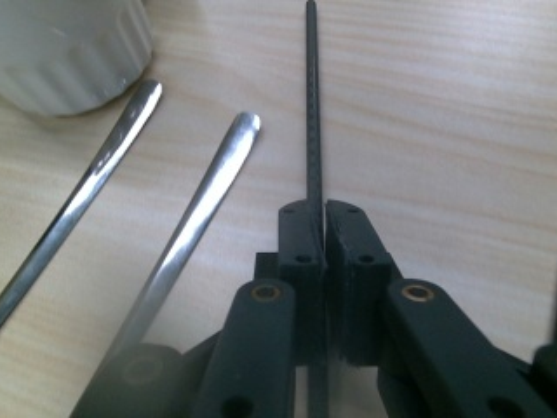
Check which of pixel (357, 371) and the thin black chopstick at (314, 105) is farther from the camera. The thin black chopstick at (314, 105).
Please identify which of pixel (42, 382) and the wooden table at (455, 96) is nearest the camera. Pixel (42, 382).
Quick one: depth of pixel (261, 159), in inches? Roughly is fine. Roughly 5 in.
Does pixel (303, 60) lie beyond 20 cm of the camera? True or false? False.
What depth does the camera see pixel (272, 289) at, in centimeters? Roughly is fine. Roughly 7 cm.
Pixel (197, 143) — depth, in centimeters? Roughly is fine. Roughly 14 cm.
